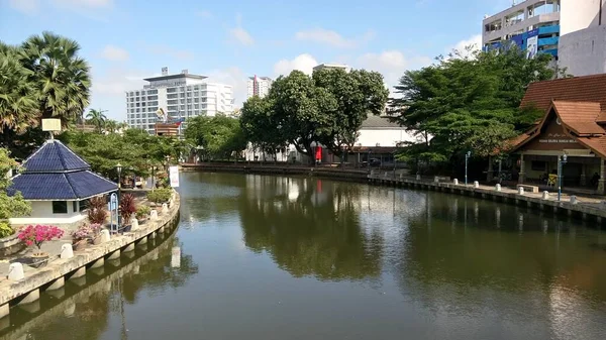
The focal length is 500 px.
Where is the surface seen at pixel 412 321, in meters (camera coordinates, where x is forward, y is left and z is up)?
(14.04, -3.08, -4.26)

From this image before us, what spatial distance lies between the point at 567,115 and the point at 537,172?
754 cm

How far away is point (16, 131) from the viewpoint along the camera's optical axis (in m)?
25.7

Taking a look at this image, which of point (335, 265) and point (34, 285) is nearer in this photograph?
point (34, 285)

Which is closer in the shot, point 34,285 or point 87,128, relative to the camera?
point 34,285

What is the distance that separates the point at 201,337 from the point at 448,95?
3751cm

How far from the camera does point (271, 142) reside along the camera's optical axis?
214ft

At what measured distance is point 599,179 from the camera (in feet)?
110

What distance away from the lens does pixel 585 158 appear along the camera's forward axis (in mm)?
34812

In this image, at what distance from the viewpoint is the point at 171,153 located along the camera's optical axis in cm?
4066

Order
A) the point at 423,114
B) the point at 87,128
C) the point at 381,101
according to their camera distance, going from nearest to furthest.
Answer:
1. the point at 423,114
2. the point at 381,101
3. the point at 87,128

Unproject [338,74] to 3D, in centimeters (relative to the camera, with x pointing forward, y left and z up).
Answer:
(5850, -421, 1125)

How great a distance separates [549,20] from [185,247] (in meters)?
61.5

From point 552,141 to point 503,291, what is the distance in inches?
939

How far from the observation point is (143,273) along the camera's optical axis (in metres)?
19.3

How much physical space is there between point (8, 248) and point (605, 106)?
3805 centimetres

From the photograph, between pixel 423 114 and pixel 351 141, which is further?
pixel 351 141

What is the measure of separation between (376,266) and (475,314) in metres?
5.77

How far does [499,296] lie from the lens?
16.0m

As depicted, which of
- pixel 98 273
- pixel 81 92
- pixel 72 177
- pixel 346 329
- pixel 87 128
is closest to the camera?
pixel 346 329

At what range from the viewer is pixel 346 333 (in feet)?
43.5

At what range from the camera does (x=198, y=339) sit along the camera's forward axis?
1302 cm

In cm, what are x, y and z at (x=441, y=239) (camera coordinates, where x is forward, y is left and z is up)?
(2453, -683, -343)
